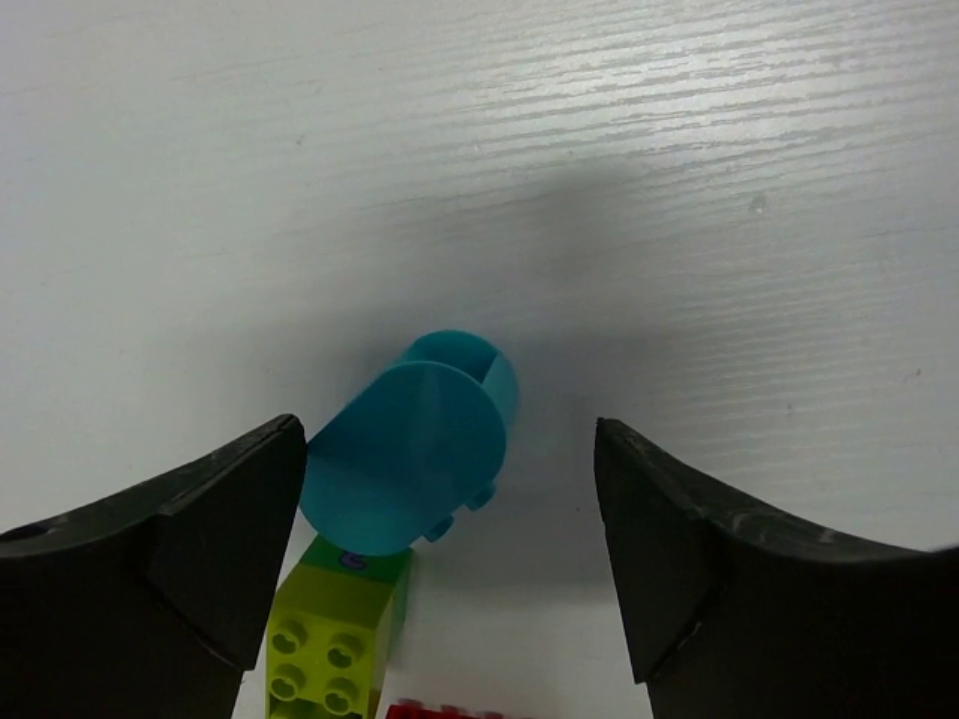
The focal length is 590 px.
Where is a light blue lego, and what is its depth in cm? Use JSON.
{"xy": [414, 450], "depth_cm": 14.6}
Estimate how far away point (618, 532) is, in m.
0.123
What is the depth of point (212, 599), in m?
0.097
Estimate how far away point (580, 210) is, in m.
0.153
